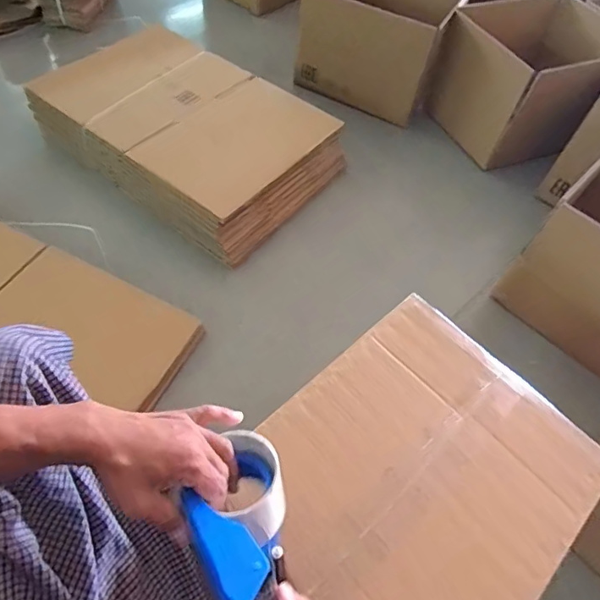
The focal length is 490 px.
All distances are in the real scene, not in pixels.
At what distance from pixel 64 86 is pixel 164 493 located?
1102mm

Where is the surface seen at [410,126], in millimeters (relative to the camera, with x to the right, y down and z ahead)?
(331, -523, 1451)

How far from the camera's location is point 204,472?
0.416 metres

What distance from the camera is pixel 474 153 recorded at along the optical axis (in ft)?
4.370

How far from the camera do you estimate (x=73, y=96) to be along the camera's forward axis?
1.138 m

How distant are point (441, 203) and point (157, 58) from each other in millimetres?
848

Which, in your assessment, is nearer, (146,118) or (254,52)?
(146,118)

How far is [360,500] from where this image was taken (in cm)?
58.2

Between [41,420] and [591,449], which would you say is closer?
[41,420]

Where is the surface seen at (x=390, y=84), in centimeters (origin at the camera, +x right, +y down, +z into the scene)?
(28.7, -68.9, 152.3)

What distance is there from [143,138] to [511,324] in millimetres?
898

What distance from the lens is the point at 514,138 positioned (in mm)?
1240

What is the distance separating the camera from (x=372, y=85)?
1.534 m

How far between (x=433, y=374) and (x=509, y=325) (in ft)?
1.481

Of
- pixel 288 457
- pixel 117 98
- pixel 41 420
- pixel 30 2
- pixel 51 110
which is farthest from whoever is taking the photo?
pixel 30 2

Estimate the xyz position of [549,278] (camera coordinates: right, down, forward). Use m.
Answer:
(0.462, -0.043, 0.940)

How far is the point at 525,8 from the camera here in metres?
1.280

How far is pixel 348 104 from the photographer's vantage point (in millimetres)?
1448

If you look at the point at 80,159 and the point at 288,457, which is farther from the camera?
the point at 80,159

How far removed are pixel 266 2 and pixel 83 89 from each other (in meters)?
0.724

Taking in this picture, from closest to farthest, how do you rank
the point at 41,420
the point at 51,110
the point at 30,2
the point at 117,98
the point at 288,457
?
the point at 41,420, the point at 288,457, the point at 51,110, the point at 117,98, the point at 30,2

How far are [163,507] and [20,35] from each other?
147.7 centimetres

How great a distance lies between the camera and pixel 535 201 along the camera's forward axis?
49.57 inches
